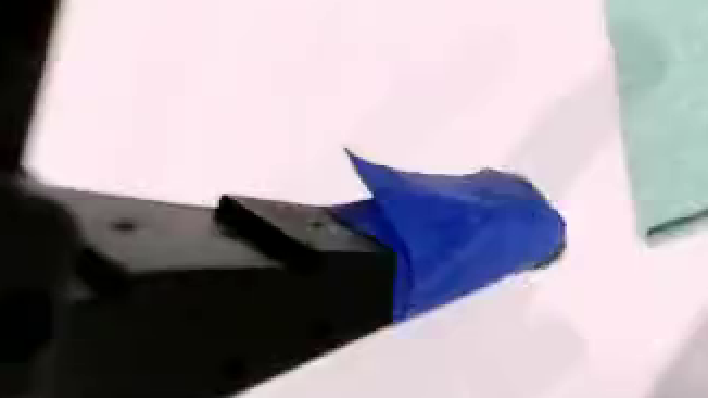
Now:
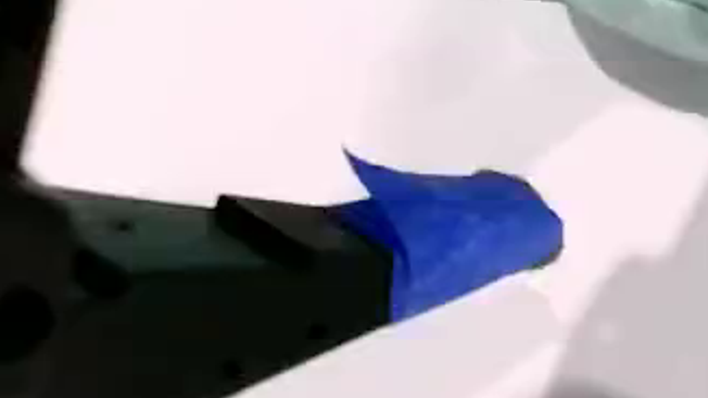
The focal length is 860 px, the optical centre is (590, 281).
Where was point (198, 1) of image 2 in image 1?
[517, 87]
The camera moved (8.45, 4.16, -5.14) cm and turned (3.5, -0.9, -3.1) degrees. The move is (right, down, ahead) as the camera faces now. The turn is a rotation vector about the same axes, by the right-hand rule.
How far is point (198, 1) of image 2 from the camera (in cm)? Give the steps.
Match in image 1: (517, 87)
Lens distortion: small
With the camera's turn undone = (517, 87) rotated by (-3.5, 0.9, 3.1) degrees = (540, 138)
Parallax in x = 540 - 198 = 342 px
Pixels from centre = 540 - 590 = -50 px
Depth = (focal length · move right - pixels from centre · move ahead) / parallax = (860 · 8.45 - (-50) · (-5.14)) / 342 = (7267 - 257) / 342 = 7010 / 342 = 20.5 cm
